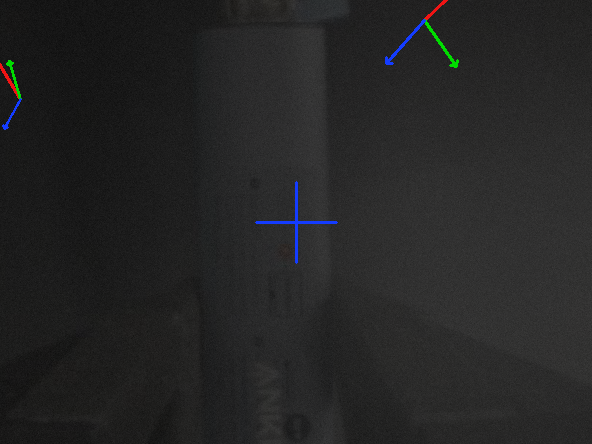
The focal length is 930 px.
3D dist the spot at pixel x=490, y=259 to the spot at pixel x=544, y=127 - 3.1 centimeters
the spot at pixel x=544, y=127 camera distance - 20.7 centimeters
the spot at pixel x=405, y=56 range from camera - 20.7 centimeters
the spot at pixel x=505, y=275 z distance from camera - 21.0 centimeters
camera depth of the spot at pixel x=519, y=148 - 20.8 centimeters
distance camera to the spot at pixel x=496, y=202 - 20.9 centimeters
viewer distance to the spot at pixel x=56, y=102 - 20.5 centimeters
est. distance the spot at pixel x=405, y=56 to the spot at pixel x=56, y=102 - 7.8 centimeters
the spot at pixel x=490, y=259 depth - 21.0 centimeters
